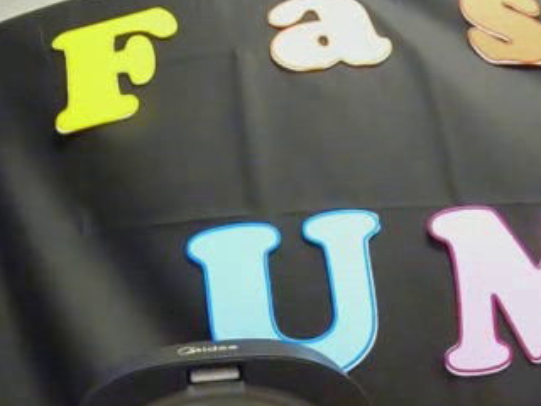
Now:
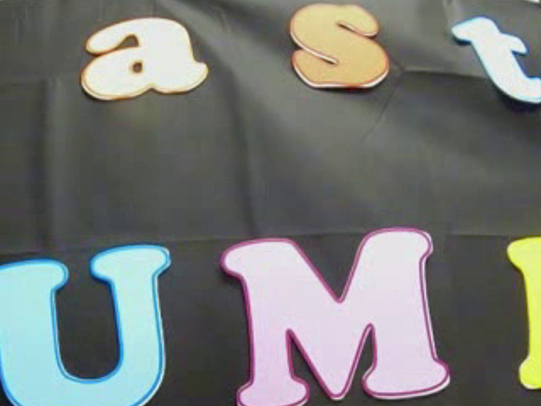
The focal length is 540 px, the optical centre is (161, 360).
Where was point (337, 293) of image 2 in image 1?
[536, 260]
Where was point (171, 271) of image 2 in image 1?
[381, 236]
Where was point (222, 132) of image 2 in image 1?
[415, 104]
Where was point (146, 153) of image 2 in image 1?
[343, 122]
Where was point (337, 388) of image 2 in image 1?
[537, 351]
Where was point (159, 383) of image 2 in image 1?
[372, 343]
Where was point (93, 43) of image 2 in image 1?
[274, 17]
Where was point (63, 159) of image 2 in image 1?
[262, 128]
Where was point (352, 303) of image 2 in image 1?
out of view
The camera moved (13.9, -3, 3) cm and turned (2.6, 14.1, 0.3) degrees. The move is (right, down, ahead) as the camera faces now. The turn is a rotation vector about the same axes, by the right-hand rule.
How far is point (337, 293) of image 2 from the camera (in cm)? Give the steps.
Match in image 1: (536, 260)
Lens distortion: too large to triangulate
Depth ≈ 83.6 cm
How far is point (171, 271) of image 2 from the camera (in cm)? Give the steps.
Match in image 1: (381, 236)
Lens distortion: too large to triangulate
Depth ≈ 87.9 cm
